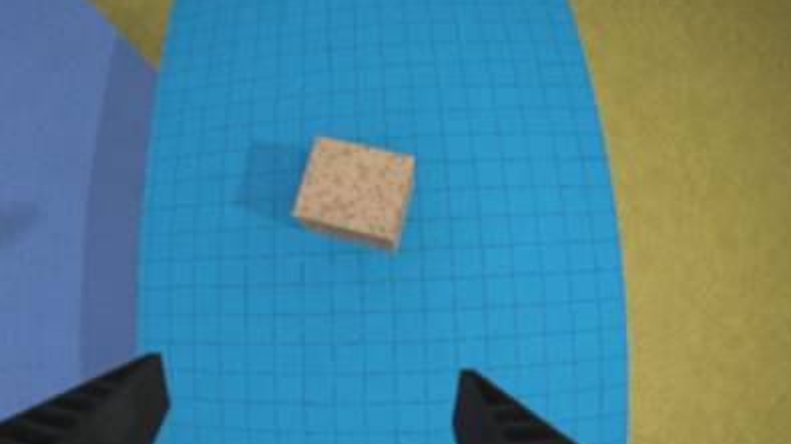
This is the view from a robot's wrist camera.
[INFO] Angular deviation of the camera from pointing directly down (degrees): 13°
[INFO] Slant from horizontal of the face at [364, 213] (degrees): 0°
